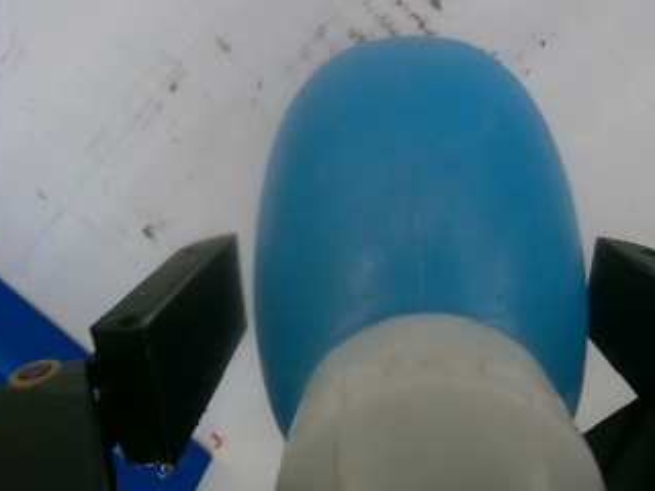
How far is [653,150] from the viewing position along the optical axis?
0.20 meters

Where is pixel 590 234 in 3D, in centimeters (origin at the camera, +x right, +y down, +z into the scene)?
(13.4, -0.6, 21.3)

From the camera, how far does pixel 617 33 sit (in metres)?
0.18

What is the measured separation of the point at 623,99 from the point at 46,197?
29.2 cm

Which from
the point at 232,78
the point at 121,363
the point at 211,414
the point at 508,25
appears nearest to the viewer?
the point at 121,363

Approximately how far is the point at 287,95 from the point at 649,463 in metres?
0.41

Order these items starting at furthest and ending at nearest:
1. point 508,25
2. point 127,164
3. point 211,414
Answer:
point 211,414 → point 127,164 → point 508,25

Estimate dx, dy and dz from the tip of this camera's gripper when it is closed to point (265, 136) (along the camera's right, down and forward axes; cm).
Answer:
(-5.1, -6.1, 10.9)

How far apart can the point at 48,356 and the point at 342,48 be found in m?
0.22

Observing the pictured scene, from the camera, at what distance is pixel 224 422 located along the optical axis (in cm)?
27.8

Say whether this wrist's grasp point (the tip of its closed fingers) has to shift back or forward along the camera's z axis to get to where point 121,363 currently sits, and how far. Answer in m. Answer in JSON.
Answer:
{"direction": "back", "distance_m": 0.042}

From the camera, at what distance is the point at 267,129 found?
0.22 meters

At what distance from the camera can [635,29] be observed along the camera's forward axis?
18.3 centimetres

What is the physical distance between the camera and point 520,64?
0.19 meters

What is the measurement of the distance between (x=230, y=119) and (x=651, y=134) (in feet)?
0.66

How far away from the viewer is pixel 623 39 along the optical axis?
0.608 feet

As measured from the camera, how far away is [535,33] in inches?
7.48

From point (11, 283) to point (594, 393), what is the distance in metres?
0.34

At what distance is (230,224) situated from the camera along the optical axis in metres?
0.24

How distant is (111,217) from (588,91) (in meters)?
0.25

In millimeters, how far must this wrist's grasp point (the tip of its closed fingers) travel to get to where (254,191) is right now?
136

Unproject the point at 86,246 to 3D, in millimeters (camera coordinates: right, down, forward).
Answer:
(-129, 1, 253)

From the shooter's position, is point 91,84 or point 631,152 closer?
point 631,152

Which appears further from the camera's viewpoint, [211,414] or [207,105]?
[211,414]

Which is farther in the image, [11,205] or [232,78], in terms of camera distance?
[11,205]

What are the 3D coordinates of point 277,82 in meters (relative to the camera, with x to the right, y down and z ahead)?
(-0.023, -0.077, 0.213)

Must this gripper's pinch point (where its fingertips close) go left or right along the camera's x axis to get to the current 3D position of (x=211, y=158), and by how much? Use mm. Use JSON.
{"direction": "left", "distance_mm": 78}
